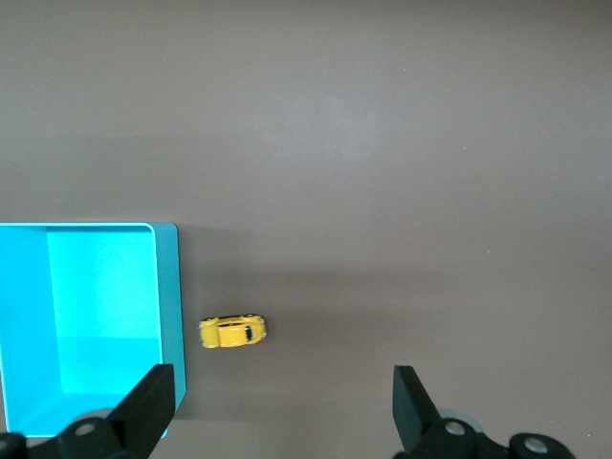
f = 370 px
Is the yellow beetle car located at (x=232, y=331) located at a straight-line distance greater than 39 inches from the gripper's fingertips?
No.
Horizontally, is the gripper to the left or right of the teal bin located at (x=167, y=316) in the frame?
Right.
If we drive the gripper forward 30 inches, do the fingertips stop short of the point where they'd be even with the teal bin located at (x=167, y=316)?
No.
